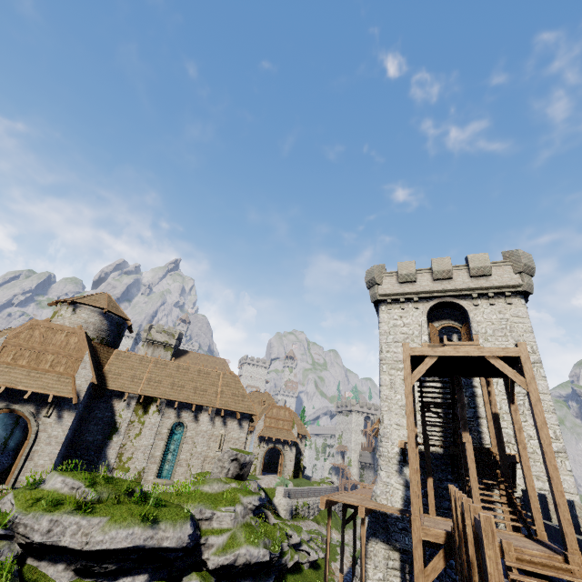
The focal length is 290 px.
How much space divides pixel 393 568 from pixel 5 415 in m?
29.5

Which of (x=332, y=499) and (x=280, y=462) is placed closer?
(x=332, y=499)

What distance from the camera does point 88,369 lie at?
63.1 ft

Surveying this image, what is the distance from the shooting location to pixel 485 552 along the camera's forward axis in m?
2.90

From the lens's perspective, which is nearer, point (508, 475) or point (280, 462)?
point (508, 475)

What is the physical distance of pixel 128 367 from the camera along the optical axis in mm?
23328

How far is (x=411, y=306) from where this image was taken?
23078 mm

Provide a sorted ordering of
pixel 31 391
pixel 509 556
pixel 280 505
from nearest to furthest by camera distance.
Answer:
pixel 509 556 → pixel 31 391 → pixel 280 505

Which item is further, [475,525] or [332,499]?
[332,499]

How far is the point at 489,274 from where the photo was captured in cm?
2125

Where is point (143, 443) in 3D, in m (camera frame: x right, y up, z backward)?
(-10.70, -11.03, -21.08)

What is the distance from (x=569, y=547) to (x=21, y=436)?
35259 mm

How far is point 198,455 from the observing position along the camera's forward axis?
22078mm

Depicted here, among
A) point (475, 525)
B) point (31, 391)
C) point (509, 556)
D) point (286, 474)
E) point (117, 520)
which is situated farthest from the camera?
point (286, 474)

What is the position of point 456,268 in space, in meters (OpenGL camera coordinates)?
(12.87, 1.73, -22.56)

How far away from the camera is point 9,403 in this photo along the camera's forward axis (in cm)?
1714

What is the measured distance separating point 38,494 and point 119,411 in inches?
342

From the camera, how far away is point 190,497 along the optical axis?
16344 millimetres

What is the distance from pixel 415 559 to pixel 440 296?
56.8ft

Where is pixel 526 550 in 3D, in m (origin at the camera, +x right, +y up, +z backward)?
(6.52, -7.20, -8.07)

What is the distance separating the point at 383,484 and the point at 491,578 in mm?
18154

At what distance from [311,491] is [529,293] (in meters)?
31.6

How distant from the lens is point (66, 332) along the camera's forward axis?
19.7 m
